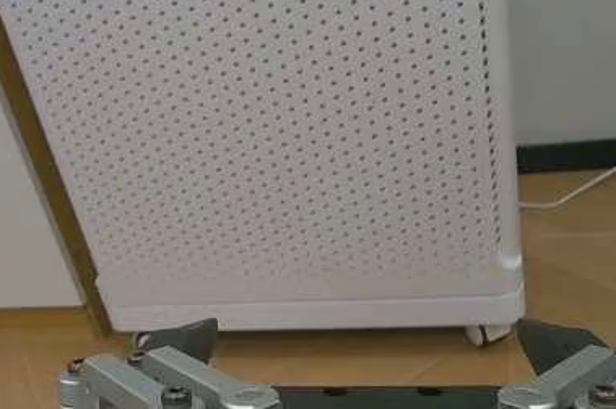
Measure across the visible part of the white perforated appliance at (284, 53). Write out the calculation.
Physical size: about 53.8 cm
Edge pixels: (20, 58), (506, 50)
Size in pixels = sqrt((506 - 20)^2 + (58 - 50)^2) = 486 px
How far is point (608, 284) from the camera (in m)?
0.886
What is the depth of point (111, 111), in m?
0.735
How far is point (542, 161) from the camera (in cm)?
119.7
